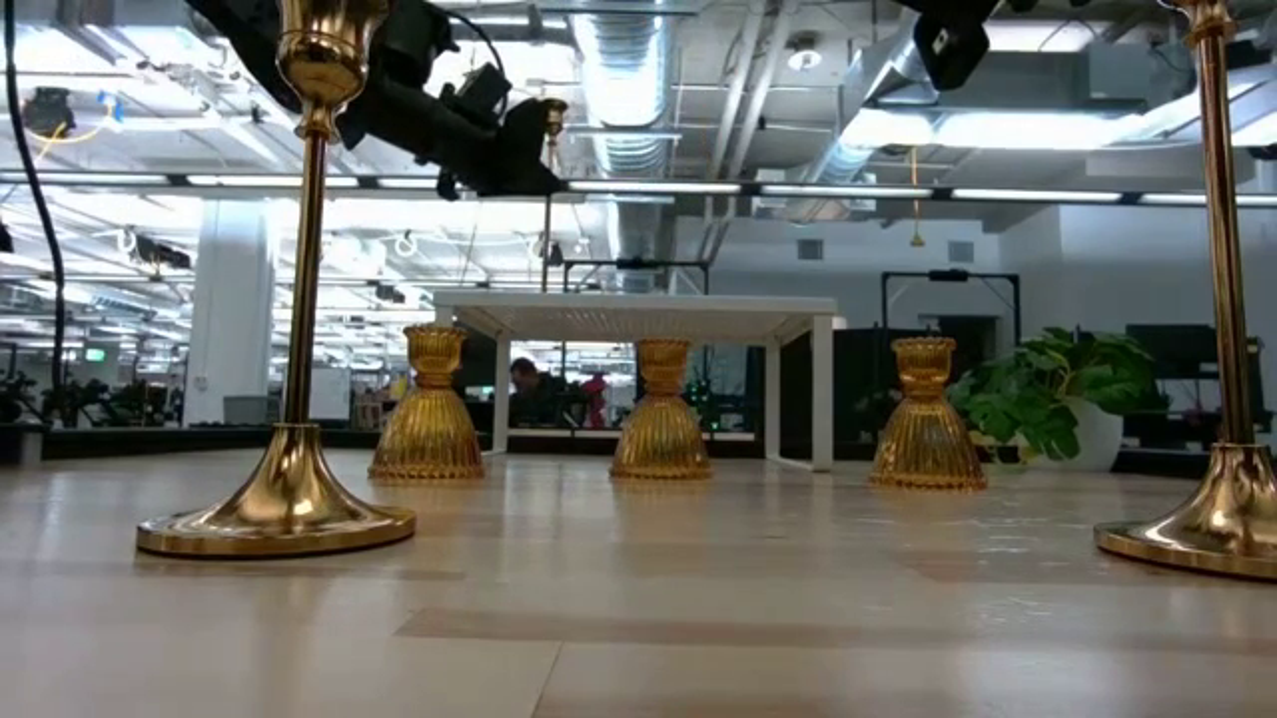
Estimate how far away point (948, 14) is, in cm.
41.6
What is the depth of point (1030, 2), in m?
0.41
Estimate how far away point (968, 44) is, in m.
0.46
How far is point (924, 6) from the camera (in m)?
0.41
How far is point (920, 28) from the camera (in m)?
0.49
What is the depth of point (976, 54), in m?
0.45
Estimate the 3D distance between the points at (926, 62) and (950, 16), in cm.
6.7
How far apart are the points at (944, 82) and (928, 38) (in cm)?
4.7
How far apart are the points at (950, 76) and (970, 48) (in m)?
0.02
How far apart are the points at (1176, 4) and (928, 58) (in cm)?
14.7
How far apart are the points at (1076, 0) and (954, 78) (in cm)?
7.9
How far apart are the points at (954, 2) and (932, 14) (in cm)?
1.3
